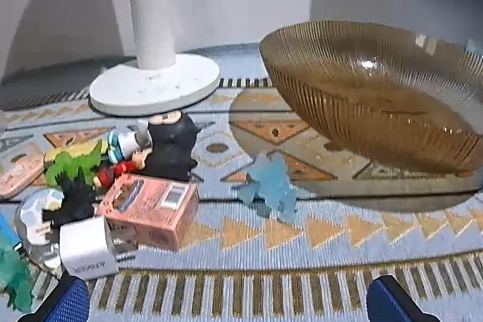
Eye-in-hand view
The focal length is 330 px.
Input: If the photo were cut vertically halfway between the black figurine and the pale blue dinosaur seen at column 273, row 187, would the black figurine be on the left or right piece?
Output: left
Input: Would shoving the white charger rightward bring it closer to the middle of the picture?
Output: yes
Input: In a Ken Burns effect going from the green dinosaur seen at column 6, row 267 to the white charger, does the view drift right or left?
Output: right
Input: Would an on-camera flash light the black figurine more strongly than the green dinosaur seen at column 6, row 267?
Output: no
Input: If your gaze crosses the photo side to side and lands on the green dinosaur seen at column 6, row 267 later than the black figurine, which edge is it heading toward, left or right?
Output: left
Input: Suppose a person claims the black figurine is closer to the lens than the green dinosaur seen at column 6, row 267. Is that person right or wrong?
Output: wrong
